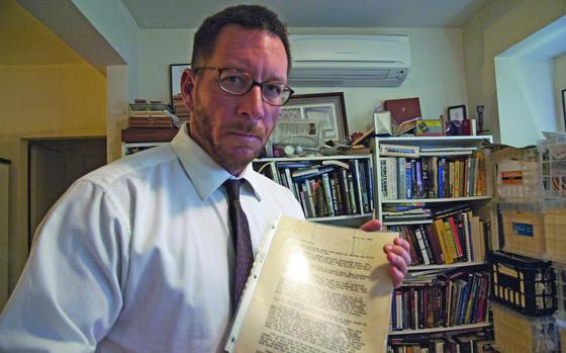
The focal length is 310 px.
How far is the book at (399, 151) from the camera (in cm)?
191.8
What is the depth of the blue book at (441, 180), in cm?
195.9
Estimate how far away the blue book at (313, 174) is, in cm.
185.9
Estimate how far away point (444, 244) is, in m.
1.922
